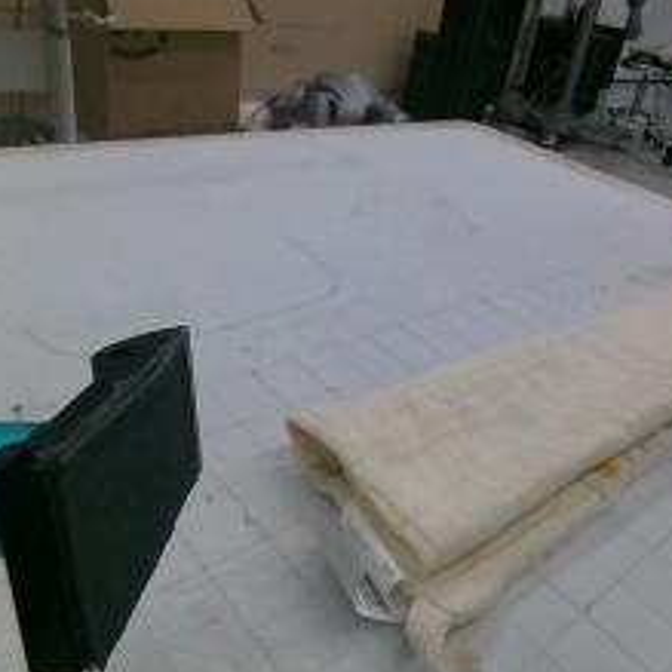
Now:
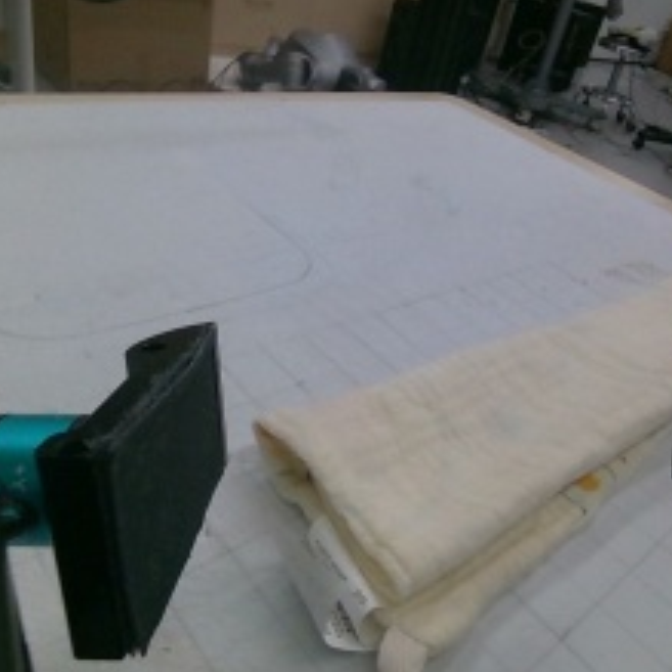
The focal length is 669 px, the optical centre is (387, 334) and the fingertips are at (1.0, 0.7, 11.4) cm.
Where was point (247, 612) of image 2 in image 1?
[284, 589]
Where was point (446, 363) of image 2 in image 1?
[466, 363]
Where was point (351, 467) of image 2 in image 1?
[377, 456]
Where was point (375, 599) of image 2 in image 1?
[402, 573]
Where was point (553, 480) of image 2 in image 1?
[571, 464]
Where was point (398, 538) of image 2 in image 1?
[421, 515]
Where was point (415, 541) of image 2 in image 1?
[438, 519]
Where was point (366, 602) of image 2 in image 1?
[394, 575]
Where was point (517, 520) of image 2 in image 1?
[537, 502]
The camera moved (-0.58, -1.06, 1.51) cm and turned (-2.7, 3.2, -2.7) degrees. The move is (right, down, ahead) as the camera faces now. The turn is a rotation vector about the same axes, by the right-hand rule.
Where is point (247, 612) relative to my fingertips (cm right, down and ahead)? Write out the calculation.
In image 1: (284, 589)
Lens distortion: small
Corrected for the turn = (284, 589) rotated by (2.7, -3.2, 2.7) degrees = (236, 550)
Shift in y = 550 - 612 = -62 px
Pixels from centre = 550 - 334 = 216 px
Depth = (focal length * move down - pixels from centre * move ahead) / shift = (669 * (-1.06) - 216 * 1.51) / (-62) = (-709.14 - 326.16) / (-62) = -1035.3 / (-62) = 16.7 cm
Right of the camera = (x - centre x) * depth / focal length = (247 - 387) * 16.7 / 669 = -3.5 cm
Down from the camera = (y - centre y) * depth / focal length = (612 - 334) * 16.7 / 669 = 6.9 cm
From the fingertips = (right, down, depth) - fingertips = (-3.5, 6.9, 16.7) - (1.0, 0.7, 11.4) = (-4.5, 6.2, 5.3) cm
Between the fingers? no
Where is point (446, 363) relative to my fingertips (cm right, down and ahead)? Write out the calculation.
In image 1: (466, 363)
Lens distortion: small
Corrected for the turn = (466, 363) rotated by (2.7, -3.2, 2.7) degrees = (428, 334)
Shift in y = 334 - 363 = -29 px
Pixels from centre = 334 - 334 = 0 px
Depth = (focal length * move down - pixels from centre * move ahead) / shift = (669 * (-1.06) - 0 * 1.51) / (-29) = (-709.14 - 0) / (-29) = -709.14 / (-29) = 24.5 cm
Right of the camera = (x - centre x) * depth / focal length = (446 - 387) * 24.5 / 669 = 2.2 cm
Down from the camera = (y - centre y) * depth / focal length = (363 - 334) * 24.5 / 669 = 1.1 cm
From the fingertips = (right, down, depth) - fingertips = (2.2, 1.1, 24.5) - (1.0, 0.7, 11.4) = (1.2, 0.4, 13.1) cm
Between the fingers? no
